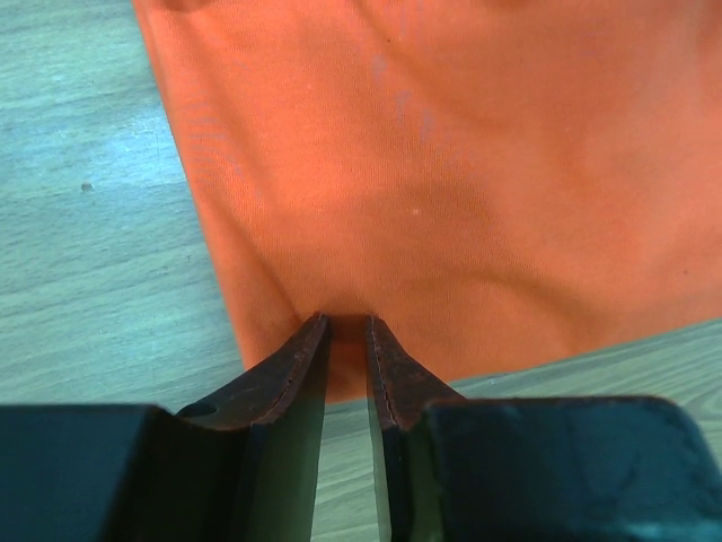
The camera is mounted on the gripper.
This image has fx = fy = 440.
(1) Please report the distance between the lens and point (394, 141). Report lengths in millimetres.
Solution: 135mm
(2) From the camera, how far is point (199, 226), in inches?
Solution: 5.4in
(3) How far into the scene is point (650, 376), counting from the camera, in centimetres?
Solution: 18.5cm
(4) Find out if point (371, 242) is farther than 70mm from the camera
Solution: Yep
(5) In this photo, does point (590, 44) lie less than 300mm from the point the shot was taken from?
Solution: Yep
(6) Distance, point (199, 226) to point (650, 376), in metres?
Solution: 0.188m
